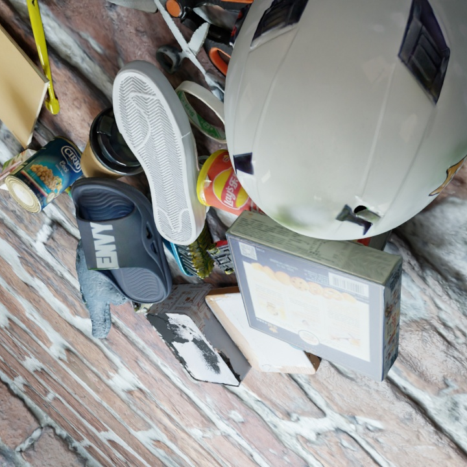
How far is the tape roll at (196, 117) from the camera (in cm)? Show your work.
Edges: (175, 90), (225, 135)
Actual size across the line of sight ≈ 7.7 cm
Size in pixels = √((225 - 175)² + (135 - 90)²) = 67 px
Focal length ≈ 600 px
Depth = focal length · actual size / size in pixels = 600 · 7.7 / 67 = 69.0 cm
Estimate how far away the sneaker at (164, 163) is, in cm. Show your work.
Edges: (129, 62), (197, 238)
Actual size across the line of sight ≈ 22.9 cm
Size in pixels = √((197 - 129)² + (238 - 62)²) = 189 px
Depth = focal length · actual size / size in pixels = 600 · 22.9 / 189 = 72.7 cm
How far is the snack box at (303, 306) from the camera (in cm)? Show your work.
Edges: (233, 265), (400, 316)
Actual size across the line of sight ≈ 19.6 cm
Size in pixels = √((400 - 233)² + (316 - 265)²) = 175 px
Depth = focal length · actual size / size in pixels = 600 · 19.6 / 175 = 67.2 cm
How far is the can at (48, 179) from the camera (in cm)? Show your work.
Edges: (15, 200), (78, 148)
Actual size across the line of sight ≈ 13.0 cm
Size in pixels = √((78 - 15)² + (200 - 148)²) = 82 px
Depth = focal length · actual size / size in pixels = 600 · 13.0 / 82 = 95.1 cm
